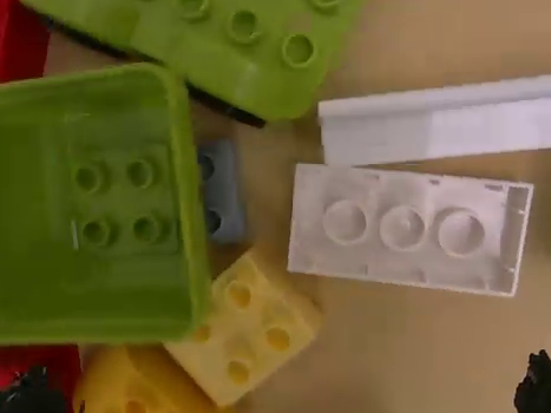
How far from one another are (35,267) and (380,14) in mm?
125

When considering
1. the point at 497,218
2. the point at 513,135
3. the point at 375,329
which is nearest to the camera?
the point at 513,135

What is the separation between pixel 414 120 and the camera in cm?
10.1

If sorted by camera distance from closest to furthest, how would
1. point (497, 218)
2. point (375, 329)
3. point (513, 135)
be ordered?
point (513, 135) → point (497, 218) → point (375, 329)

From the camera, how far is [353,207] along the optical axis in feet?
0.440

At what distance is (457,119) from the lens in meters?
0.099

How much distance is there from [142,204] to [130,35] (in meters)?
0.045

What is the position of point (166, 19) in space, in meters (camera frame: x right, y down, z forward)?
(-0.028, -0.048, 0.121)

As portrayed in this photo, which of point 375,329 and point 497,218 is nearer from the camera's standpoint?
point 497,218

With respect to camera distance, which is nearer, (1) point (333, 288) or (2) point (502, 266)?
(2) point (502, 266)

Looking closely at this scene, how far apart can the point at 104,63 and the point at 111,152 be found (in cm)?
4.2

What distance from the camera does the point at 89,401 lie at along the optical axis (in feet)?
0.508

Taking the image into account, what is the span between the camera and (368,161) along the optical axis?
4.14 inches

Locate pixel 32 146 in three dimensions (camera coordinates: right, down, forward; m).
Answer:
(-0.069, -0.017, 0.131)

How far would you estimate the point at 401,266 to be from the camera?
13.4 cm

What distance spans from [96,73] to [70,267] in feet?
0.198

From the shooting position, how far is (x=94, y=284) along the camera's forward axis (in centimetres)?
13.5

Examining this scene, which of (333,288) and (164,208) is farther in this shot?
(333,288)

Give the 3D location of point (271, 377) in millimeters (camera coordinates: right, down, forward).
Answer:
(-1, 60, 158)

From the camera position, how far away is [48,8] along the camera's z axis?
124mm

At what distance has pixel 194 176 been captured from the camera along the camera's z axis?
0.388ft

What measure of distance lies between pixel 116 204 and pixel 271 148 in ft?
0.166

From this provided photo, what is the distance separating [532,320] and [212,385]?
3.98 inches
